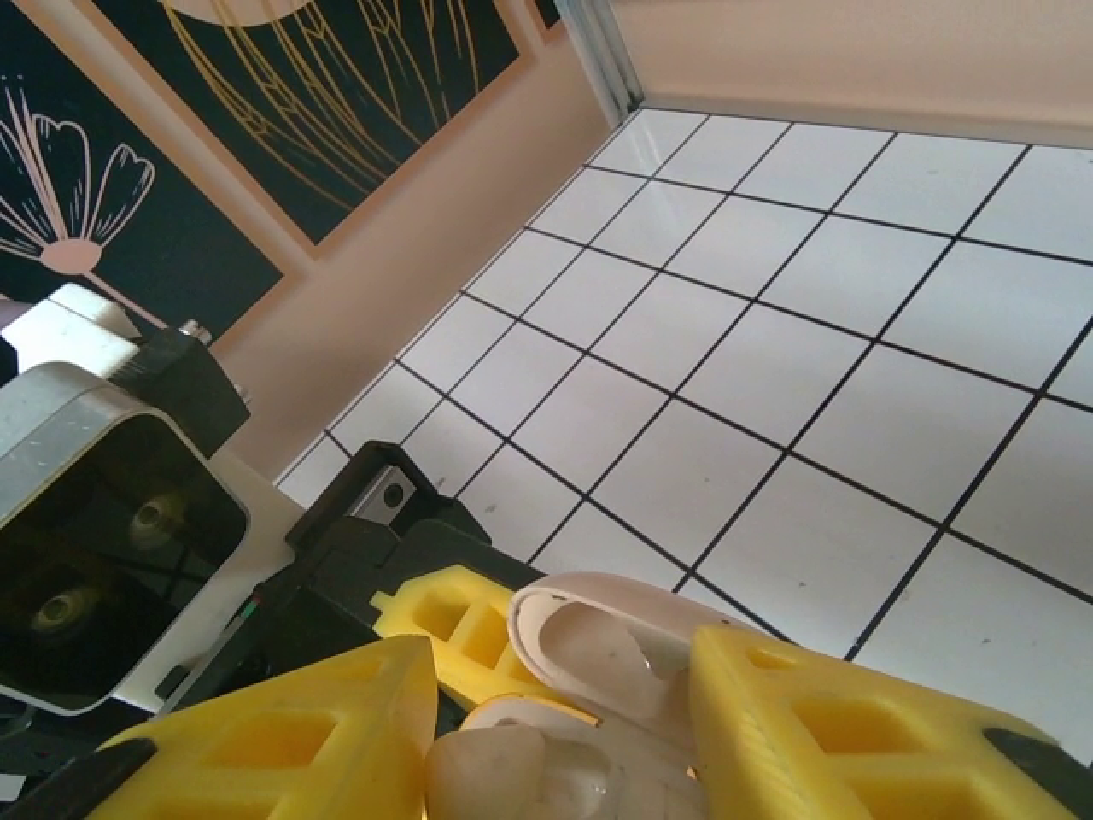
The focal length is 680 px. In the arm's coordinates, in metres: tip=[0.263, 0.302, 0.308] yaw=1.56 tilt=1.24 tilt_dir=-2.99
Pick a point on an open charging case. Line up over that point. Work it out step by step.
Open charging case: at (590, 656)
Where the gripper would land: (600, 699)
Error right in the image ~ 0.000 m
Error up in the image ~ 0.006 m
Image right, in the arm's axes = (cos(yaw), sin(yaw)) = (cos(1.56), sin(1.56)) = (0.011, 1.000)
Image up, in the arm's axes = (-sin(yaw), cos(yaw)) = (-1.000, 0.011)
Move = error right * image right + error up * image up = 0.000 * (0.011, 1.000) + 0.006 * (-1.000, 0.011) = (-0.006, 0.000) m
Target = tip + move = (0.263, 0.302) + (-0.006, 0.000) = (0.257, 0.302) m
Length of the move = sqrt((-0.006)**2 + 0.000**2) = 0.006 m
Lined up to begin with (within 0.02 m)? 0.006 < 0.02, so yes
